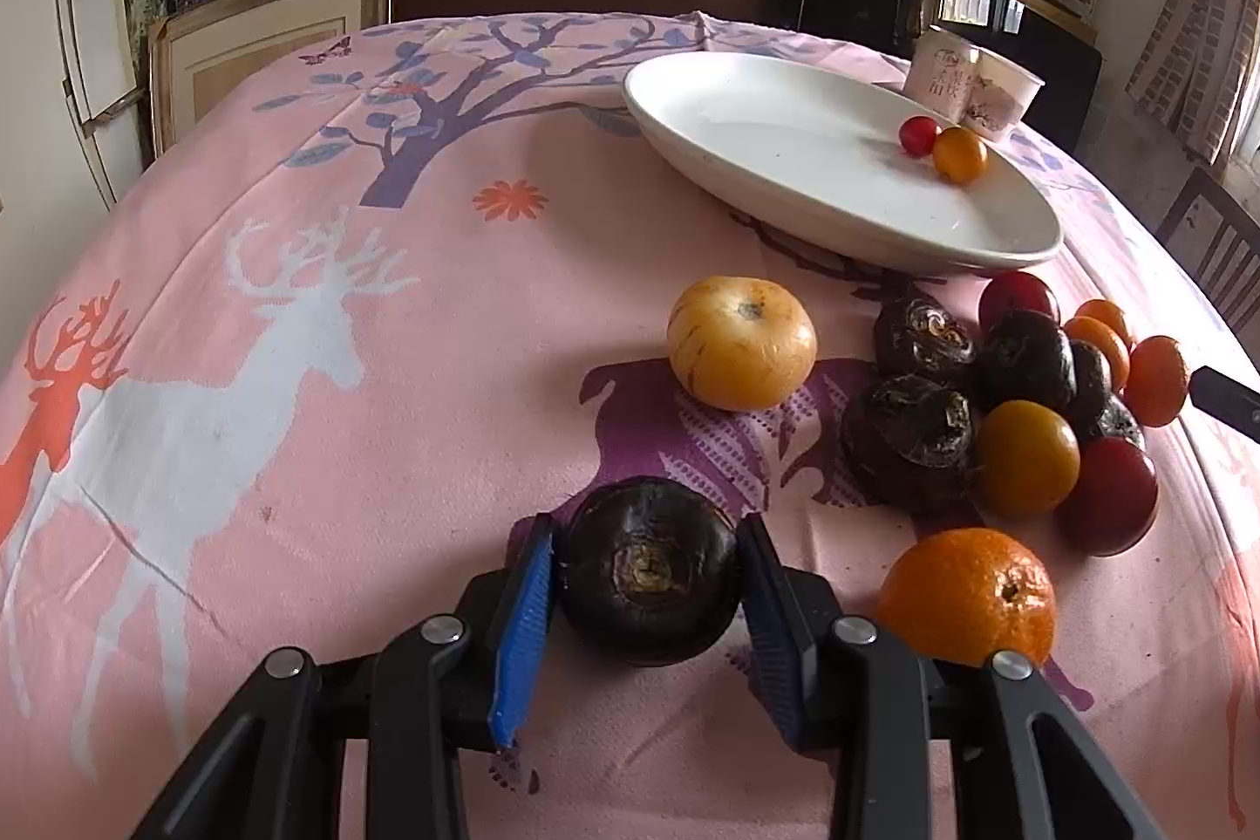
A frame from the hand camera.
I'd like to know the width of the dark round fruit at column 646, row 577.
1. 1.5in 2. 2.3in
1

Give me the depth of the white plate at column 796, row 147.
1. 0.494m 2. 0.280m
2

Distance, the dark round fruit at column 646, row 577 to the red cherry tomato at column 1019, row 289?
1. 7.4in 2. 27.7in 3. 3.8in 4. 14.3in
1

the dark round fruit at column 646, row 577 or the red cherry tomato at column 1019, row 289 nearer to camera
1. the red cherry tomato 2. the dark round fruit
2

